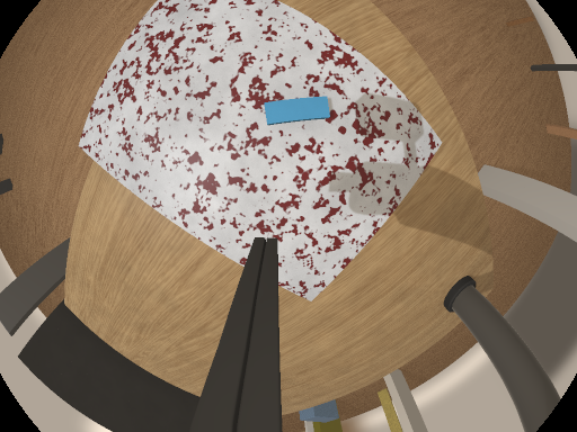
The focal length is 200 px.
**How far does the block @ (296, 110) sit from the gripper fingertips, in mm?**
Estimated at 142 mm.

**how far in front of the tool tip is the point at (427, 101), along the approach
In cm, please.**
It's 16.1 cm.

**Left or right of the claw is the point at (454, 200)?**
It's right for the point at (454, 200).

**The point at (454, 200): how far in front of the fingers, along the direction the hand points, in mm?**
About 145 mm, forward only.

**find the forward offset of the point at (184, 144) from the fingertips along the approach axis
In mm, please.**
Estimated 128 mm.

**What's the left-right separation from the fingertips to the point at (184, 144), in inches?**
Roughly 4.2 in to the left.

